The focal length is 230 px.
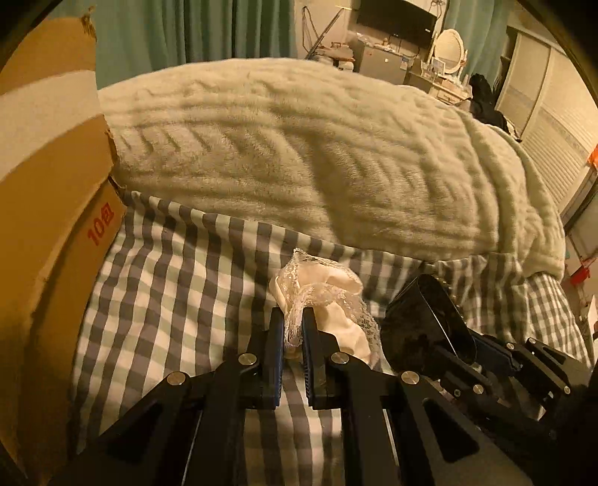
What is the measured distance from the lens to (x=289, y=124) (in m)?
0.149

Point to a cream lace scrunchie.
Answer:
(325, 299)

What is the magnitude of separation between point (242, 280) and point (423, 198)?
0.162m

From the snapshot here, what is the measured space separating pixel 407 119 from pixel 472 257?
0.155m

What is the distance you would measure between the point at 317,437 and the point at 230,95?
23.0cm

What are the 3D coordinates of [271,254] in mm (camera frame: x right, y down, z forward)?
(-13, -1, 162)

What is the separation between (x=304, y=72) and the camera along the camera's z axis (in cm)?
14.4

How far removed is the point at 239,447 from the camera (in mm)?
44

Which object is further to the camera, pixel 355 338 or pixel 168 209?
pixel 168 209

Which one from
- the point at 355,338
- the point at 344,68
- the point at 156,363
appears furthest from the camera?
the point at 344,68

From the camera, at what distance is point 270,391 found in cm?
6.8

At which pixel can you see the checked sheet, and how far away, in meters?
(168, 269), 0.128 meters

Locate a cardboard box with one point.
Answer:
[49, 209]

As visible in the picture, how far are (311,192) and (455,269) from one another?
16.8cm

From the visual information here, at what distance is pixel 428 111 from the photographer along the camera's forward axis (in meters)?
0.172

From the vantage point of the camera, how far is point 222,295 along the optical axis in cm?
14.2

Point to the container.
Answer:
[430, 318]

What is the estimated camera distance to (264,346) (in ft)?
0.299

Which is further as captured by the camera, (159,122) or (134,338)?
(159,122)

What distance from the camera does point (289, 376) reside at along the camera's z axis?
0.390 feet

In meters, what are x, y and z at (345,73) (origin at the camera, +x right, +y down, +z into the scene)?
(0.050, -0.165, 0.155)

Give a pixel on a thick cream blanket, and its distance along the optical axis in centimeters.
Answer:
(299,150), 15.6 centimeters
